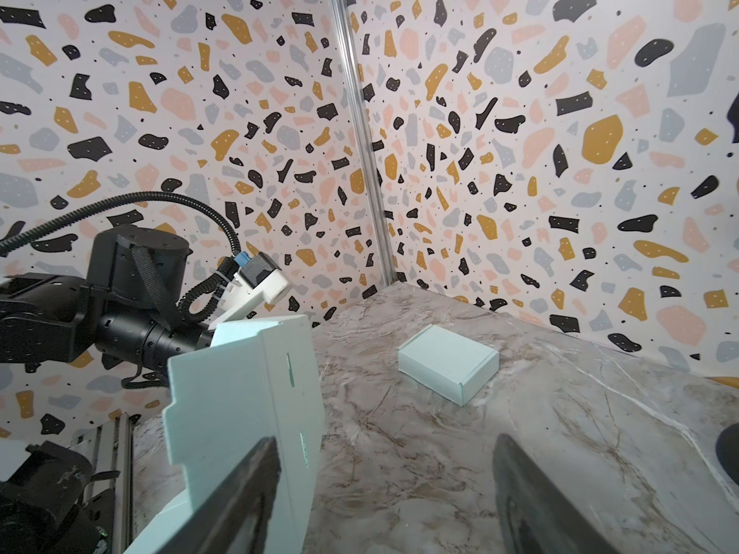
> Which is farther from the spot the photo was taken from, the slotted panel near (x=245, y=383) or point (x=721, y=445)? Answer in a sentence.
Given the slotted panel near (x=245, y=383) and point (x=721, y=445), the farther one from the lens is point (x=721, y=445).
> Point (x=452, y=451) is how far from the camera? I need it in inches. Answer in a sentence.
Relative to the camera, point (x=452, y=451) sits at a depth of 16.8 in.
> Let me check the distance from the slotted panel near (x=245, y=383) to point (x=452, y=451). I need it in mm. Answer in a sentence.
The actual distance between the slotted panel near (x=245, y=383) and point (x=452, y=451) is close to 381 mm.
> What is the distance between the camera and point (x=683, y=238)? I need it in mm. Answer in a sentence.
The camera is separated from point (x=683, y=238) by 427 mm.
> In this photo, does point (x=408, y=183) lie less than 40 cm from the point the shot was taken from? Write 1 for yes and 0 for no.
0
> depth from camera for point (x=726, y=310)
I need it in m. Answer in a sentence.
Point (x=726, y=310) appears at a camera distance of 0.413 m.
